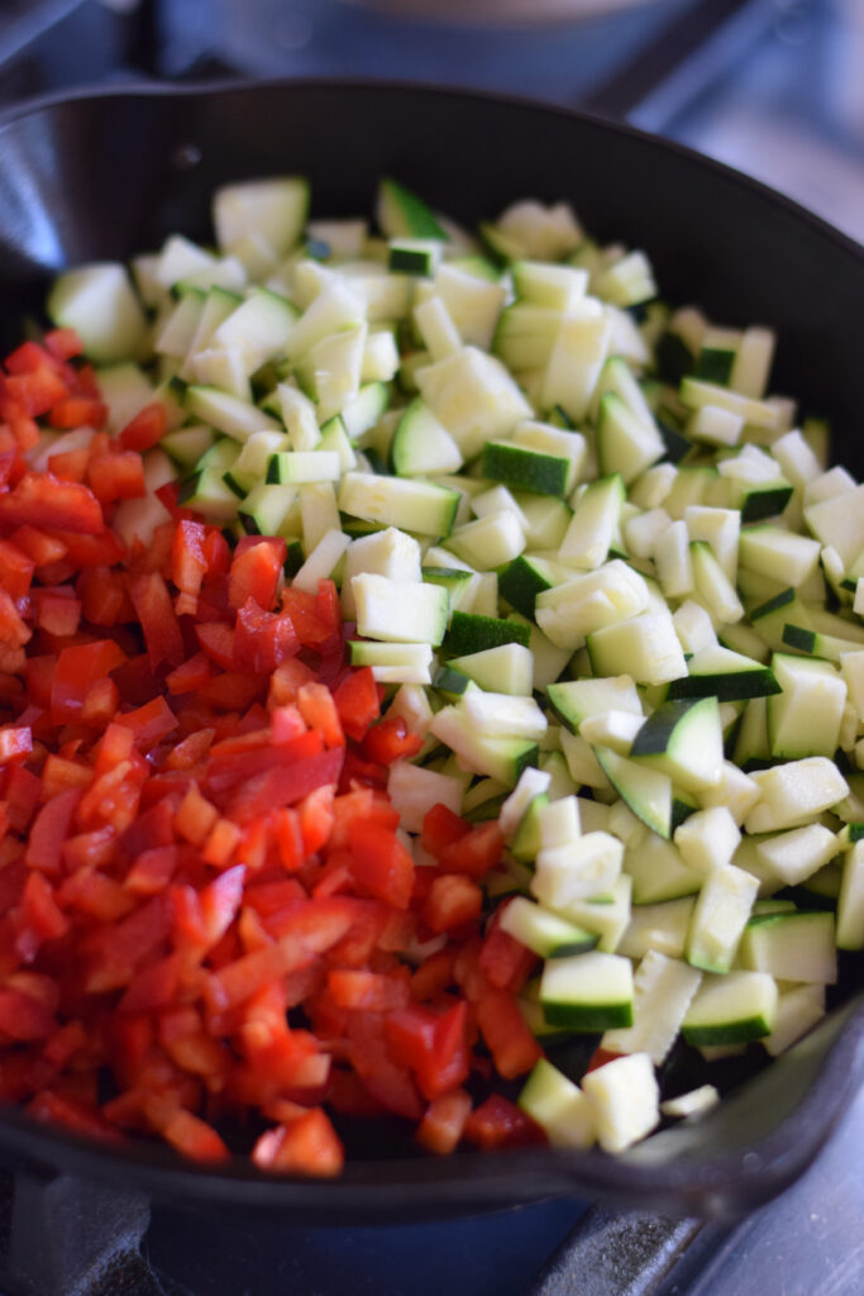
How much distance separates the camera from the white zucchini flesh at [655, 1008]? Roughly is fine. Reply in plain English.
Looking through the camera, the white zucchini flesh at [655, 1008] is about 24 centimeters away.

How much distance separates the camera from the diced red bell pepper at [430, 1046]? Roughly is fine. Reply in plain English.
Looking through the camera, the diced red bell pepper at [430, 1046] is about 24 centimeters away.

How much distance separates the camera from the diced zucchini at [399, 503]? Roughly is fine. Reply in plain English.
Looking through the camera, the diced zucchini at [399, 503] is about 28 centimeters away.

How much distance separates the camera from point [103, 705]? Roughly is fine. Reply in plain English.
Looking through the camera, point [103, 705] is about 26 centimeters away.

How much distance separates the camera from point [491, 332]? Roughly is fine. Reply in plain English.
Looking through the camera, point [491, 332] is about 31 centimeters away.

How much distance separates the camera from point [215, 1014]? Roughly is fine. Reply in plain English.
Looking through the camera, point [215, 1014] is about 23 centimeters away.

